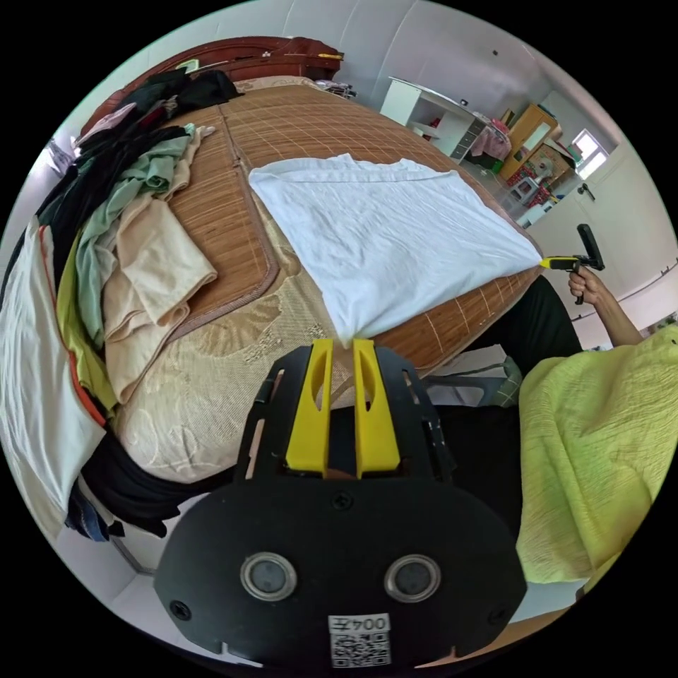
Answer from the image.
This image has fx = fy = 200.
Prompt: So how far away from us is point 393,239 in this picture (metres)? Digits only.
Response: 0.278

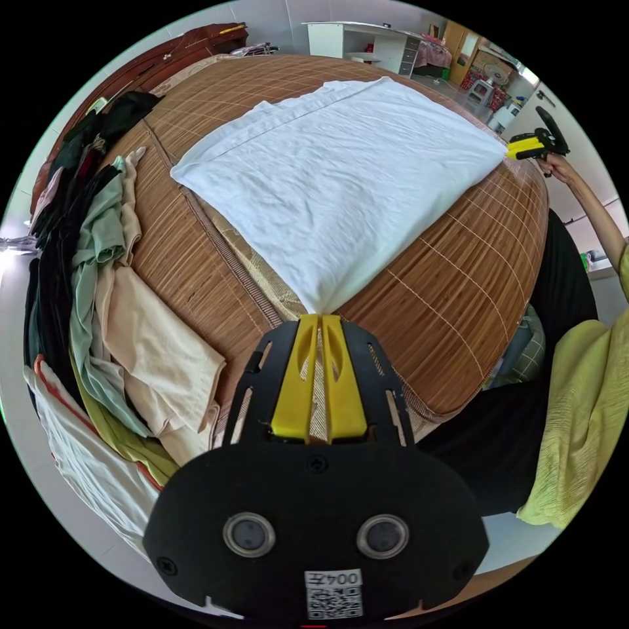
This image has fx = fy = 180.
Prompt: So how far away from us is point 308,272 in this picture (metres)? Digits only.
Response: 0.177

